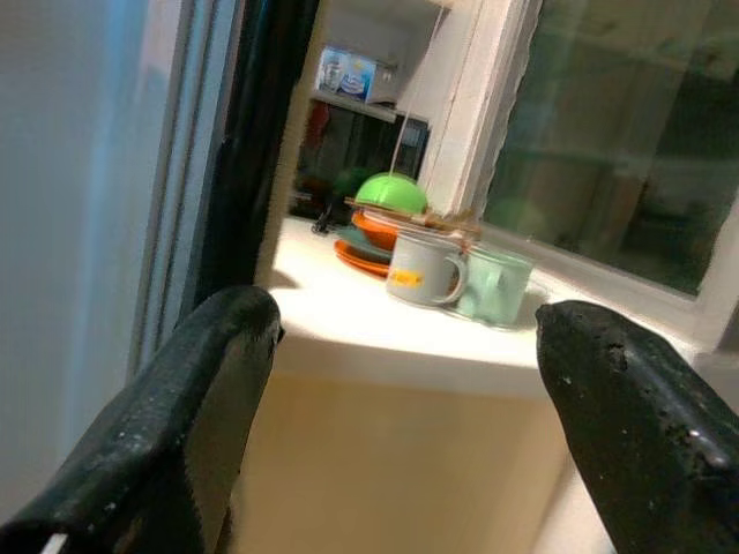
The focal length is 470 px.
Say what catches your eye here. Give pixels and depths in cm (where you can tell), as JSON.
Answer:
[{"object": "pale ledge", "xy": [381, 330]}, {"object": "green bowl", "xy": [388, 192], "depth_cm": 84.1}, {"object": "white mug", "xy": [425, 277], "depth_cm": 52.7}, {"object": "pale green mug", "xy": [495, 289], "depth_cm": 52.3}]

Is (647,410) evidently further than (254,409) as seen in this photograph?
No

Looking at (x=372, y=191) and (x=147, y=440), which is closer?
(x=147, y=440)

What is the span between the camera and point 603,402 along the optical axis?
7.6cm

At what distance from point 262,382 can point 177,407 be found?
37 millimetres

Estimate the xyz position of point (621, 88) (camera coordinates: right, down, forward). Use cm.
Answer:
(45.1, -32.7, 83.3)

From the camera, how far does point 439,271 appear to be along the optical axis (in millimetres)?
526

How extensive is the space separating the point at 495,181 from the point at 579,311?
0.943 metres

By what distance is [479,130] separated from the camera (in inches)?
34.93

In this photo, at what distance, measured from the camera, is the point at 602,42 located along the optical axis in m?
0.848

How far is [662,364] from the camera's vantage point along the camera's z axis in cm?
6.8

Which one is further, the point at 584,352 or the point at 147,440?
the point at 584,352

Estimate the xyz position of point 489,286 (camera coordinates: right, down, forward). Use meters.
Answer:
(0.133, 0.018, 0.522)

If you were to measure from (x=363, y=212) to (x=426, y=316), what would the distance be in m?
0.255

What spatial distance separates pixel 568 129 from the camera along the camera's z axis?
874 millimetres

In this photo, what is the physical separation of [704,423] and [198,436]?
0.212 feet

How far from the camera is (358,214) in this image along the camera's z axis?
71.9cm

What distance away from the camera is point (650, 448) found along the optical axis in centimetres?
6.4
